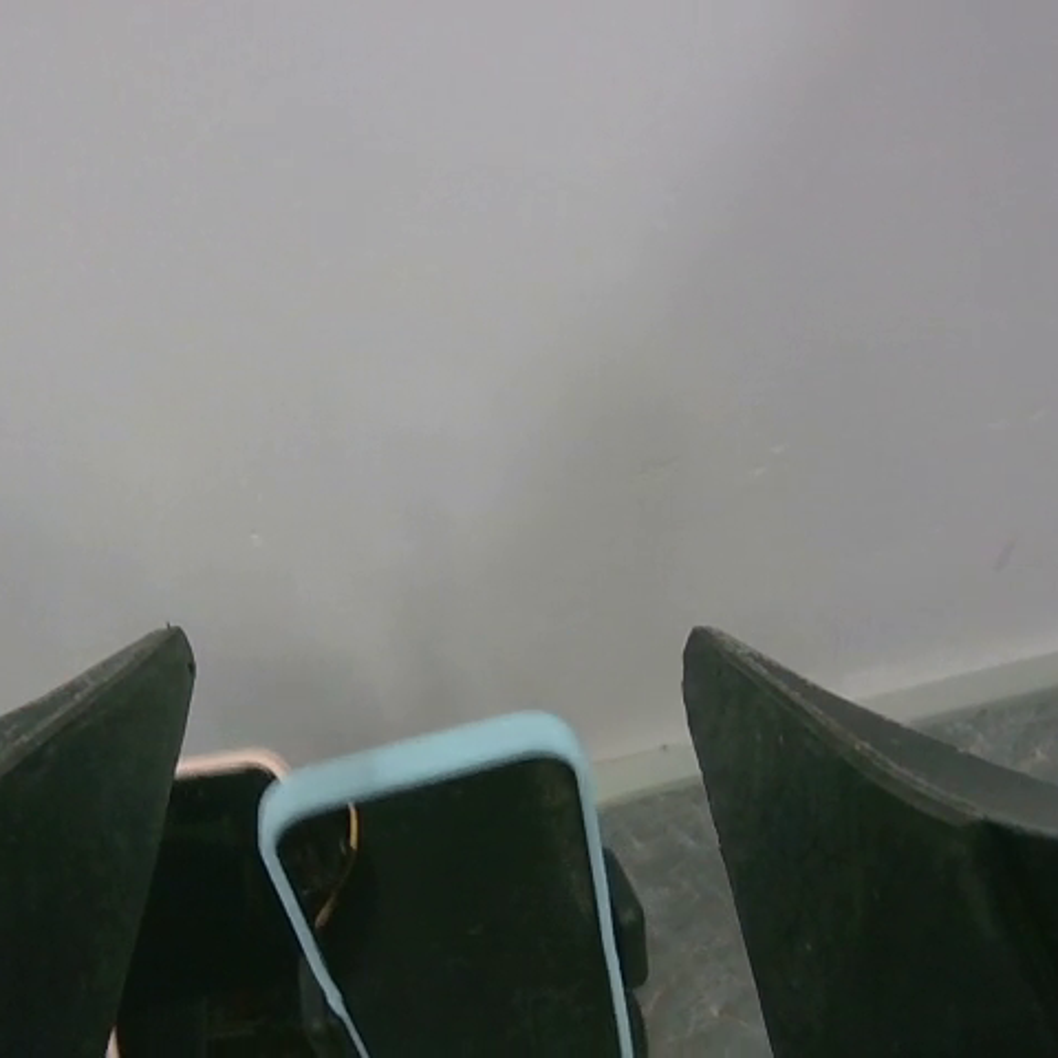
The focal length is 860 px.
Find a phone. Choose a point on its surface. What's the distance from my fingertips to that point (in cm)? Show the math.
Where the fingertips would meet: at (437, 651), depth ≈ 14.9 cm
Phone: at (463, 942), depth ≈ 21.4 cm
Forward = object depth − fingertip depth = 21.4 − 14.9 = 6.5 cm
Right of the fingertips ≈ 0.6 cm
Down from the fingertips ≈ 8.2 cm
Distance = √(forward² + right² + down²) = √(6.5² + 0.6² + 8.2²) = 10.5 cm
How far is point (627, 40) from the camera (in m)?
0.270
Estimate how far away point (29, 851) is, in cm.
9.2
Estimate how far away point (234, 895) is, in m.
0.288
